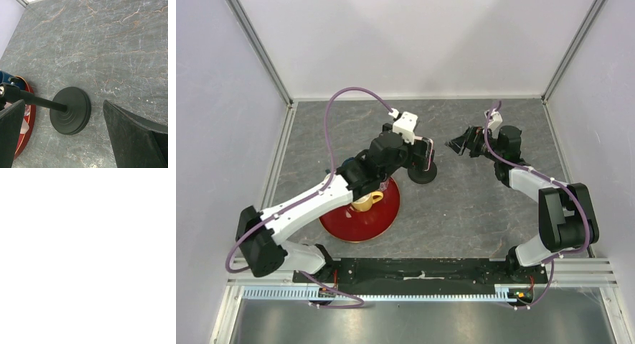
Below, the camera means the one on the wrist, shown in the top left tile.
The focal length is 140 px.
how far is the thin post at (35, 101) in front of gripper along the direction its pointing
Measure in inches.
Approx. 2.1 in.
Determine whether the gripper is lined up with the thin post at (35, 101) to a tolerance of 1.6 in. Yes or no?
No.
